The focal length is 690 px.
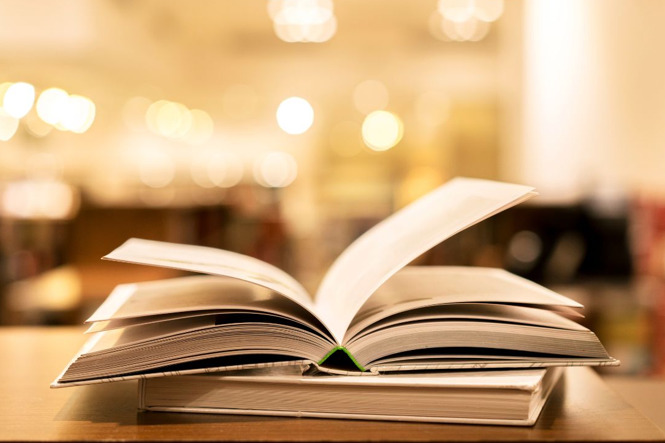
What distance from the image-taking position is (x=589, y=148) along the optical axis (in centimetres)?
403

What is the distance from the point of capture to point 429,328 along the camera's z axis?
0.49 metres

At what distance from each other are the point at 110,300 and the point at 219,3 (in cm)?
641

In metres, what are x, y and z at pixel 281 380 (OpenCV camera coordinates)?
(-0.04, 0.11, 0.47)

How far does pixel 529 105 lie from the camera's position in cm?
476

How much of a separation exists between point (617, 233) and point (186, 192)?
5.36 m

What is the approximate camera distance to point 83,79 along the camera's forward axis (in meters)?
5.88

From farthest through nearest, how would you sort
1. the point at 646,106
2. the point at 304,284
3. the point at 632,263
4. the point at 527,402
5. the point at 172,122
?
the point at 172,122 → the point at 304,284 → the point at 646,106 → the point at 632,263 → the point at 527,402

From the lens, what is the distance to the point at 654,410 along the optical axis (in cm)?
60

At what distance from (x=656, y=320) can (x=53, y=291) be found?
275cm

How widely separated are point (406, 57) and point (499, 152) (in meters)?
1.66

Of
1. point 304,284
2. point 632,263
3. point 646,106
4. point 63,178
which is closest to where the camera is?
point 632,263

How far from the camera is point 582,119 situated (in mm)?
4082

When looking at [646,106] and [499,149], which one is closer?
[646,106]

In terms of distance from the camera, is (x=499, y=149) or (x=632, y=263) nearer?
(x=632, y=263)

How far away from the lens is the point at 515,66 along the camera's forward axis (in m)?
5.00

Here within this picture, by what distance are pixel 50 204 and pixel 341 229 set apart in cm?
223

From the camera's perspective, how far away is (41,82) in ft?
19.2

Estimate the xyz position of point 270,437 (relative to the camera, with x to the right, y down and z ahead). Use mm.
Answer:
(-38, 134, 432)

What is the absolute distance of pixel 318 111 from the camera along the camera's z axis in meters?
9.15

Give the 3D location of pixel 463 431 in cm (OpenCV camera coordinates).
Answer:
(8, 13, 44)

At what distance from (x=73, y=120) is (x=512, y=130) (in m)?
3.63

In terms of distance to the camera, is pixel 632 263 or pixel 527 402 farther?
pixel 632 263
